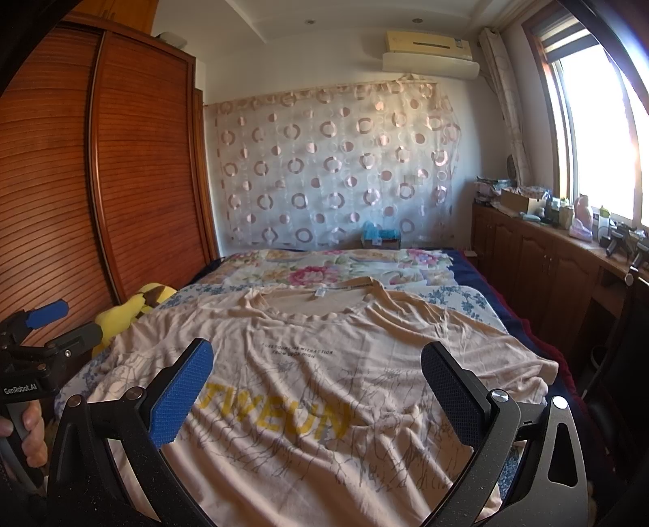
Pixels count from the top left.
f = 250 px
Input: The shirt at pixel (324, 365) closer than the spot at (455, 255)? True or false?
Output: true
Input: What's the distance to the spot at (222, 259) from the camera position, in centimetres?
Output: 156.0
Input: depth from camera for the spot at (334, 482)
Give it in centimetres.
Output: 15.1
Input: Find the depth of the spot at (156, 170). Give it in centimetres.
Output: 96.4
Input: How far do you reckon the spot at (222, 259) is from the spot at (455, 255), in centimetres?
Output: 149.4
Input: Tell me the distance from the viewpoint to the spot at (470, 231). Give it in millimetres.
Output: 2010
